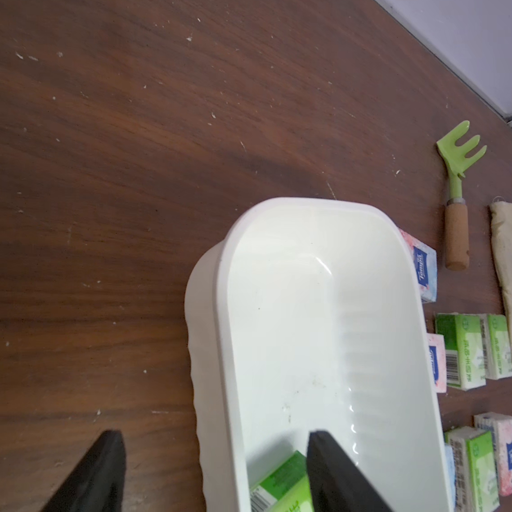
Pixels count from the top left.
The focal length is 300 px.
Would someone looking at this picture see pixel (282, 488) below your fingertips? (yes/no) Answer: yes
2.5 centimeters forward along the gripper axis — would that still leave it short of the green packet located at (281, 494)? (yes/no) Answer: yes
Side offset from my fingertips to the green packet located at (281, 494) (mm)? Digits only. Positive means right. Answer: 35
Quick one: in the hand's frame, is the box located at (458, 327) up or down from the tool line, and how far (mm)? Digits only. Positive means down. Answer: 119
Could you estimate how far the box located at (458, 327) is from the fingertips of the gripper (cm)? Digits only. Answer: 34.3
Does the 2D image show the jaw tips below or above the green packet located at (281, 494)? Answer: above
